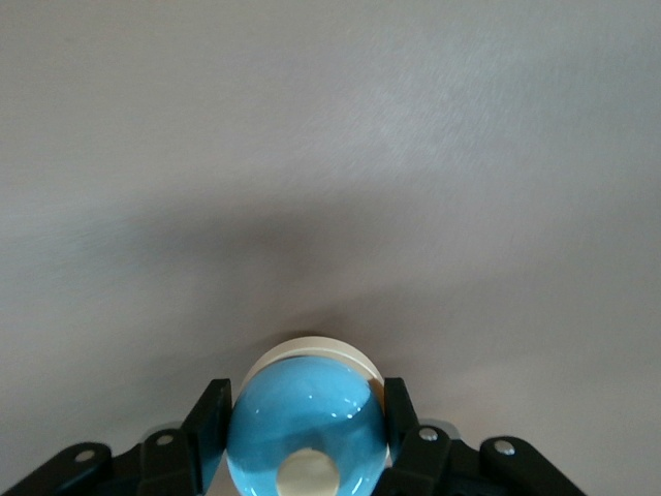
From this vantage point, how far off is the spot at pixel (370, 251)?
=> 7.0 inches
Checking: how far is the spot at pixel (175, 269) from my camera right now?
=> 7.0 inches
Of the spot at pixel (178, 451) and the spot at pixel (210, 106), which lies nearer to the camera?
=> the spot at pixel (178, 451)
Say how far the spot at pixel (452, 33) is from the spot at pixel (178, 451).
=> 7.0 inches
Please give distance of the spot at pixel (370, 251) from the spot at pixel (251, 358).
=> 2.9 inches
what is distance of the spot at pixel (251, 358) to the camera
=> 7.3 inches
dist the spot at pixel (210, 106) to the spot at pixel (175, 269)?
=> 2.8 inches
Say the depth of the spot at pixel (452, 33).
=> 6.4 inches
